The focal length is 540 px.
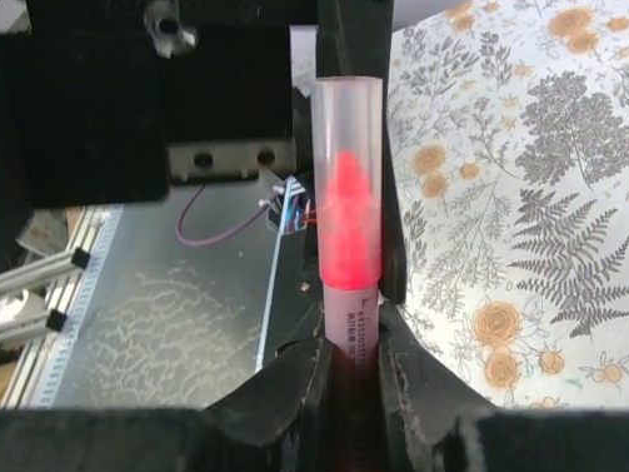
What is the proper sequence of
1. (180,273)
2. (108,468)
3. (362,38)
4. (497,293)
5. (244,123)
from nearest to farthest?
(108,468) → (362,38) → (244,123) → (497,293) → (180,273)

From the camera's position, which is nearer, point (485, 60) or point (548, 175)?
point (548, 175)

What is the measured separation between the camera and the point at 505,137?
0.544m

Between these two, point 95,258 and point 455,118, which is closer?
point 455,118

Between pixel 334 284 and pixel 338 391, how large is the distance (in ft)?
0.072

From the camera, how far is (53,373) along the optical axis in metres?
0.762

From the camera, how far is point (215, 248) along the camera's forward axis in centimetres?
70.7

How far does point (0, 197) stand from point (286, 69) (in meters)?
0.088

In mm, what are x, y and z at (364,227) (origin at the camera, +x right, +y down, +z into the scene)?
(10, -2, 101)

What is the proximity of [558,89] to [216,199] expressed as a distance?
0.459 meters

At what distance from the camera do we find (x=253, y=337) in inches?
23.08

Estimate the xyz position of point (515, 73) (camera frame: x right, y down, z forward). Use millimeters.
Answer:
(224, -180, 584)

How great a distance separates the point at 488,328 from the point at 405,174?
215 mm

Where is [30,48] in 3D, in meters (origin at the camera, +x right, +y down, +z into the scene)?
(-0.075, -0.050, 0.150)

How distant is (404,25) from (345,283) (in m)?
0.764

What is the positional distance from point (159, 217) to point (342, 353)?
75.8cm

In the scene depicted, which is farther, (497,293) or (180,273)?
(180,273)

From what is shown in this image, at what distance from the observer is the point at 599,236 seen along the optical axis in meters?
0.431

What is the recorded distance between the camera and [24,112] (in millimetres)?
155

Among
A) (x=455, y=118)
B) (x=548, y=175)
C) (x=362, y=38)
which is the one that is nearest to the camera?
(x=362, y=38)

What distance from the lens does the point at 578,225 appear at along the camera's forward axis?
0.447m

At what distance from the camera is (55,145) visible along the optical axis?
0.525 ft

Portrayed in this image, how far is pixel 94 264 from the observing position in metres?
0.857
